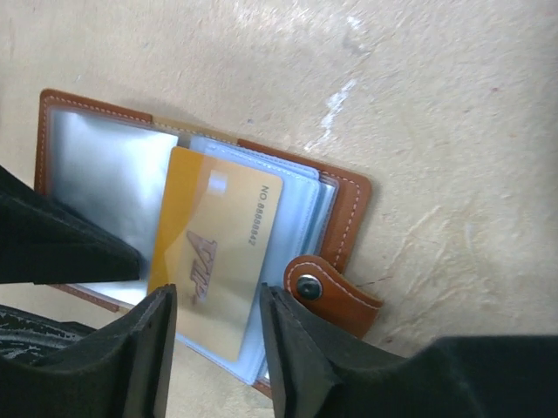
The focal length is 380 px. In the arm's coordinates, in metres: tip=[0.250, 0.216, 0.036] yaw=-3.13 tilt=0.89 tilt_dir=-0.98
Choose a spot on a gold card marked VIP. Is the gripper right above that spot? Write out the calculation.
Gold card marked VIP: at (221, 195)
Going straight down, the gripper lands at: (239, 273)
Gap right in the image ~ -0.007 m
Gap up in the image ~ 0.032 m
Image right, in the arm's axes = (cos(yaw), sin(yaw)) = (cos(-3.13), sin(-3.13)) = (-1.000, -0.012)
Image up, in the arm's axes = (-sin(yaw), cos(yaw)) = (0.012, -1.000)
Move = gap right * image right + gap up * image up = -0.007 * (-1.000, -0.012) + 0.032 * (0.012, -1.000) = (0.007, -0.032) m
Goal = tip + move = (0.250, 0.216) + (0.007, -0.032) = (0.257, 0.184) m
Length of the move = sqrt(0.007**2 + (-0.032)**2) = 0.033 m
Lined up (within 0.02 m)? 0.033 >= 0.02, so no
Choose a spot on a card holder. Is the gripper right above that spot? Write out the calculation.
Card holder: at (347, 306)
Going straight down, the gripper lands at: (239, 273)
Gap right in the image ~ 0.047 m
Gap up in the image ~ -0.005 m
Image right, in the arm's axes = (cos(yaw), sin(yaw)) = (cos(-3.13), sin(-3.13)) = (-1.000, -0.012)
Image up, in the arm's axes = (-sin(yaw), cos(yaw)) = (0.012, -1.000)
Move = gap right * image right + gap up * image up = 0.047 * (-1.000, -0.012) + (-0.005) * (0.012, -1.000) = (-0.047, 0.004) m
Goal = tip + move = (0.250, 0.216) + (-0.047, 0.004) = (0.203, 0.220) m
Length of the move = sqrt((-0.047)**2 + 0.004**2) = 0.047 m
Lined up (within 0.02 m)? 0.047 >= 0.02, so no
